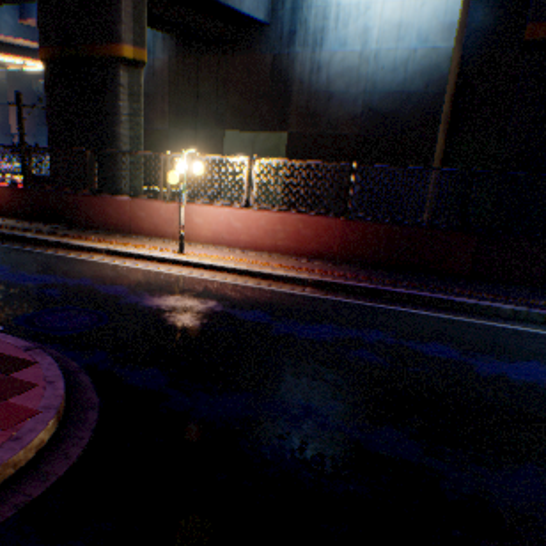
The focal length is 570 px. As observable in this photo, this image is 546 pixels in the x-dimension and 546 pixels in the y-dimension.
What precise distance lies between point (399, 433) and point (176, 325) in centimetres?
442

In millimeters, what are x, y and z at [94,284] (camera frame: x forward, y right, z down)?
(11626, -3758, 288)

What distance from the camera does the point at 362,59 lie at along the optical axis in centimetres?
2447

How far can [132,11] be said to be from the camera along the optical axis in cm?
1779

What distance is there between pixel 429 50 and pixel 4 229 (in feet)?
54.5

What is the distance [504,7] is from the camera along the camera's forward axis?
80.6 ft

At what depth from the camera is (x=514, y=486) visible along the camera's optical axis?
17.7 ft

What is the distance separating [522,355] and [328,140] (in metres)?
17.5

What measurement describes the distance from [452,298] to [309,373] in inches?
192

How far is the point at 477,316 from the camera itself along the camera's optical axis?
36.8 feet

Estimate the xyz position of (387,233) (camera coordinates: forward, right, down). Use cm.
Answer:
(1379, 250, -75)

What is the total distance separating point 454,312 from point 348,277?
244 cm

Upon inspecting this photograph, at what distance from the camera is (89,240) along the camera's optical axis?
15390mm

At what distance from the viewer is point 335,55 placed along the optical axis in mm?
24817

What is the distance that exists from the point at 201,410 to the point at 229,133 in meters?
22.0

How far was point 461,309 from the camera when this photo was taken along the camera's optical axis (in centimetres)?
1151

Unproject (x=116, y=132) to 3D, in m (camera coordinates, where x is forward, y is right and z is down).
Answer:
(18.08, -4.95, -4.20)

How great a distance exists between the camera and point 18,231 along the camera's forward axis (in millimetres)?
16164
